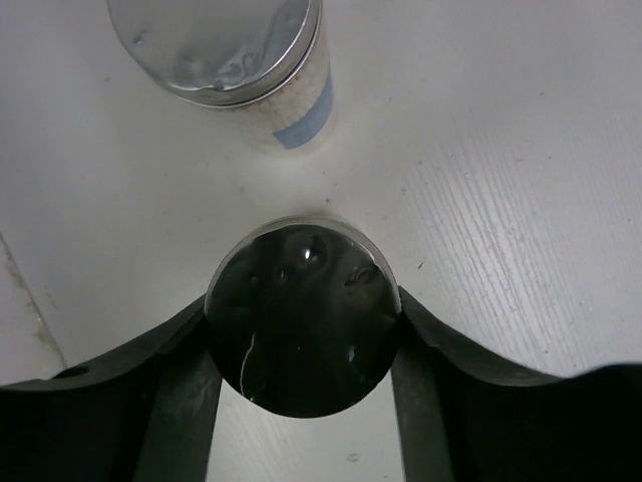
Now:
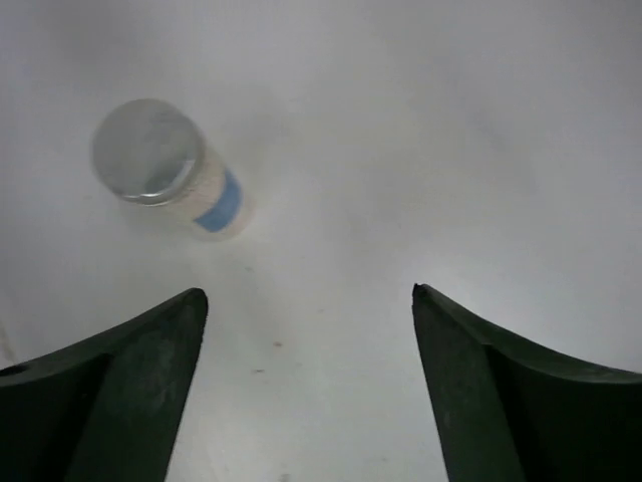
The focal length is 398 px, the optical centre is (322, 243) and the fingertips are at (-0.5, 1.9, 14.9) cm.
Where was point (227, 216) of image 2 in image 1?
[313, 130]
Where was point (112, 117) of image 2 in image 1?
out of view
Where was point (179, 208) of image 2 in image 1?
[258, 117]
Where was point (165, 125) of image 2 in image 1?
out of view
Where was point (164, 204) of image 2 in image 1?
[234, 107]
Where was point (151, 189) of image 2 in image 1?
[218, 78]
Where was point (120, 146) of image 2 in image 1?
out of view
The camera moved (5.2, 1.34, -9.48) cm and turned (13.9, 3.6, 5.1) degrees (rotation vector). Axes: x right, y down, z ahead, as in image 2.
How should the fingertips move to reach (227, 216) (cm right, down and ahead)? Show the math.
Same point in image 1: (313, 130)
Lens distortion: small
Without the rotation = (313, 130) rotated by (-13.9, -3.6, -5.1) degrees = (283, 231)
Disparity in x = 283 - 227 = 56 px
Pixels from centre = 283 - 322 = -39 px
Depth = (focal length * move right - pixels from centre * move ahead) / disparity = (398 * 5.2 - (-39) * (-9.48)) / 56 = (2069.6 - 369.72) / 56 = 1699.88 / 56 = 30.4 cm
Right of the camera = (x - centre x) * depth / focal length = (227 - 322) * 30.4 / 398 = -7.3 cm
Down from the camera = (y - centre y) * depth / focal length = (216 - 243) * 30.4 / 398 = -2.1 cm
From the fingertips = (right, down, depth) - fingertips = (-7.3, -2.1, 30.4) - (-0.5, 1.9, 14.9) = (-6.8, -4.0, 15.5) cm
Between the fingers? no
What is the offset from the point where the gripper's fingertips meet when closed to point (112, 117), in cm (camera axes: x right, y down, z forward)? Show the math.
Same point in image 1: out of view, so can't triangulate
Estimated depth ≈ 21.5 cm
Right of the camera ≈ -11.5 cm
Down from the camera ≈ -6.9 cm
From the fingertips = (right, down, depth) - fingertips = (-11.5, -6.9, 21.5) - (-0.5, 1.9, 14.9) = (-11.0, -8.8, 6.6) cm
Between the fingers? no
